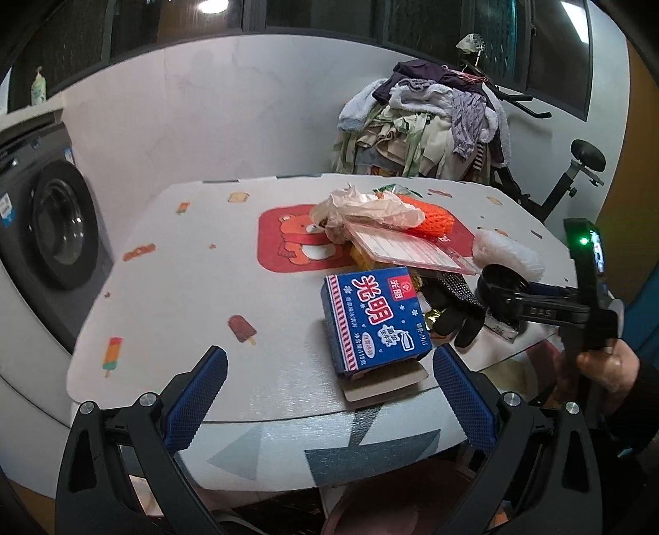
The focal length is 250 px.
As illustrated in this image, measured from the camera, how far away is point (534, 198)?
3.520 ft

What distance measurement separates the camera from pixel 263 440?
0.554ft

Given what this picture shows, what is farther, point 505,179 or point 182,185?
point 505,179

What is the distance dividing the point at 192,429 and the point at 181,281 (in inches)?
10.27

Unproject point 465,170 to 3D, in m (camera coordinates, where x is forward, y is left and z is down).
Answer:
(0.855, -0.557, -0.414)

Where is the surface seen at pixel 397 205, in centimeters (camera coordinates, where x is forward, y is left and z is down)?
(27.9, -8.1, -7.9)

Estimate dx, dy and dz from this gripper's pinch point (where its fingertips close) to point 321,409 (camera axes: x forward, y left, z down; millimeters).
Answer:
(62, 5, 80)

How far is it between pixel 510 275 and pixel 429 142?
68.5cm

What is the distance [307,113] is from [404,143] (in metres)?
0.503

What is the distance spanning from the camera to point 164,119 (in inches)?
29.29

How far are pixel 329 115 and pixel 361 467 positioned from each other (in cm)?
129.1

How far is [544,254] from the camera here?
39.4 centimetres

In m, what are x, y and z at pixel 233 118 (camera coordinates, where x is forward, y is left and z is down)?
(0.895, 0.405, -0.669)

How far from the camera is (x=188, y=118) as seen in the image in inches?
31.36

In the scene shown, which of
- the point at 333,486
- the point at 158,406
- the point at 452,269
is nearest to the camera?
the point at 158,406

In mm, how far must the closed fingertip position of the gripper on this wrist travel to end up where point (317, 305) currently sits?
149

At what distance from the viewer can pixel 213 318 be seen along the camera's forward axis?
0.253 m

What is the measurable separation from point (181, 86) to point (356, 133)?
801mm

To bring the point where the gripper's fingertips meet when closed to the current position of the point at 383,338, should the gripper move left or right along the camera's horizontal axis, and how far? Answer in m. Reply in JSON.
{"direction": "right", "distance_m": 0.046}

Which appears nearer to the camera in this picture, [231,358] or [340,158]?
[231,358]

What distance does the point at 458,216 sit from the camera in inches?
18.50

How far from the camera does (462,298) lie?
25.4 cm

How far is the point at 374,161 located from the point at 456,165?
33.4cm

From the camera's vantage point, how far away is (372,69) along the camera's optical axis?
0.960 metres

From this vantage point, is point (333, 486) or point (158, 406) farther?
point (333, 486)

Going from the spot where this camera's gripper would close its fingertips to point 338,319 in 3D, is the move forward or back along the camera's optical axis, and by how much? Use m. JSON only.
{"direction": "forward", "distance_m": 0.071}

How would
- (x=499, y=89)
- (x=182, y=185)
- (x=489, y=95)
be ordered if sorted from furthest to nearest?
(x=499, y=89) → (x=489, y=95) → (x=182, y=185)
